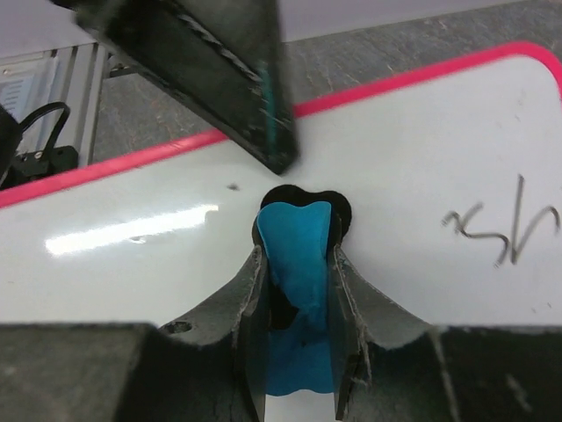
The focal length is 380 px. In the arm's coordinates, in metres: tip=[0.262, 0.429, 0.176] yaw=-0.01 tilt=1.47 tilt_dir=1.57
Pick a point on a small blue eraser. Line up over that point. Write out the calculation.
Small blue eraser: at (296, 255)
Where the gripper would land: (300, 255)
Gap right in the image ≈ -0.001 m
Gap up in the image ≈ -0.008 m
Image right, in the arm's axes = (cos(yaw), sin(yaw)) = (cos(-0.01), sin(-0.01)) = (1.000, -0.010)
Image up, in the arm's axes = (-sin(yaw), cos(yaw)) = (0.010, 1.000)
Move = gap right · image right + gap up · image up = -0.001 · (1.000, -0.010) + (-0.008) · (0.010, 1.000) = (-0.001, -0.008) m
Goal = tip + move = (0.262, 0.429) + (-0.001, -0.008) = (0.261, 0.421) m
Distance to move = √((-0.001)² + (-0.008)²) = 0.008 m
Already lined up (within 0.02 m)? 0.008 < 0.02, so yes
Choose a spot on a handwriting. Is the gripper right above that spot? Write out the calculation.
Handwriting: at (505, 224)
Where the gripper would land: (300, 255)
Gap right in the image ≈ 0.091 m
Gap up in the image ≈ 0.020 m
Image right, in the arm's axes = (cos(yaw), sin(yaw)) = (cos(-0.01), sin(-0.01)) = (1.000, -0.010)
Image up, in the arm's axes = (-sin(yaw), cos(yaw)) = (0.010, 1.000)
Move = gap right · image right + gap up · image up = 0.091 · (1.000, -0.010) + 0.020 · (0.010, 1.000) = (0.091, 0.019) m
Goal = tip + move = (0.262, 0.429) + (0.091, 0.019) = (0.353, 0.448) m
Distance to move = √(0.091² + 0.019²) = 0.093 m
Lined up (within 0.02 m)? 0.093 ≥ 0.02, so no
